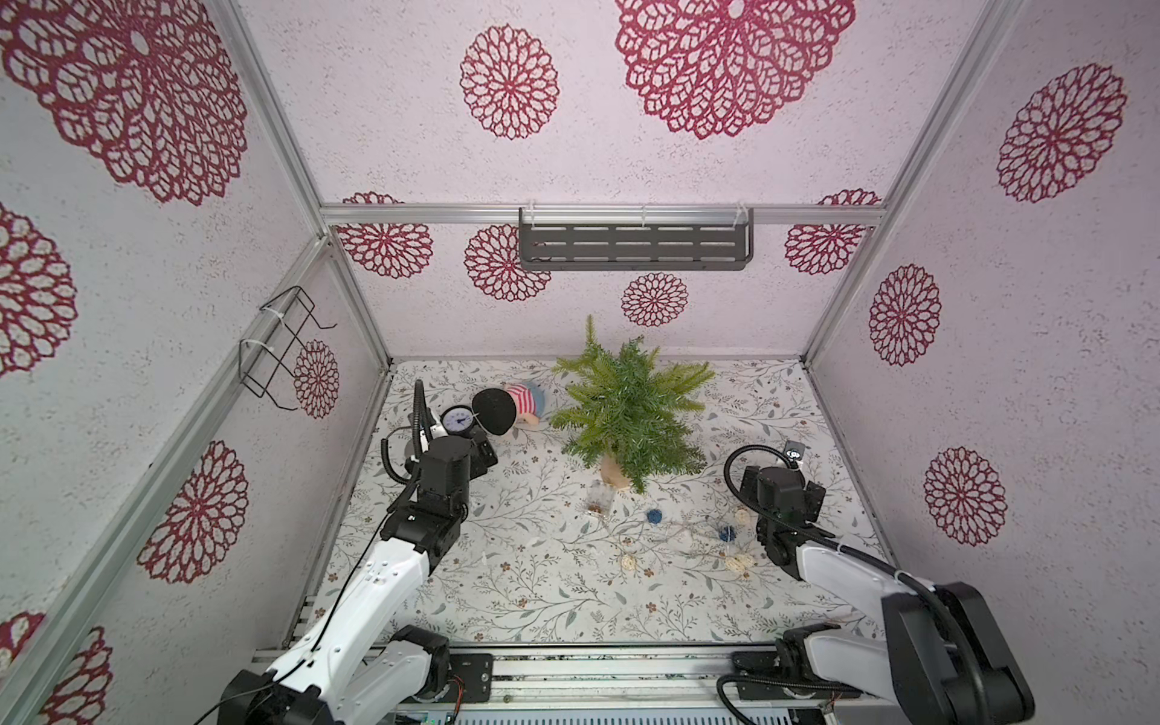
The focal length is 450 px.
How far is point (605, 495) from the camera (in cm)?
97.1
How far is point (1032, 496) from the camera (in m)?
0.68
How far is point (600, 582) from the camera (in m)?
0.86
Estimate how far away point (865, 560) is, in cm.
54.9
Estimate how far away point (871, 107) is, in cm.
81.8
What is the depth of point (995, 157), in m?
0.72
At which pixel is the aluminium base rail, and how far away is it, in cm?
(544, 684), 75.9 cm
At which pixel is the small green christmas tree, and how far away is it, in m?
(631, 410), 0.758 m
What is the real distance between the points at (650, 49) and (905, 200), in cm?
59.5
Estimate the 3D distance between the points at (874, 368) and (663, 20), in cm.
81.6
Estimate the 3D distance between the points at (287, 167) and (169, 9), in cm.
25.0
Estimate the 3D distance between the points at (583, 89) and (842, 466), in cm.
94.4
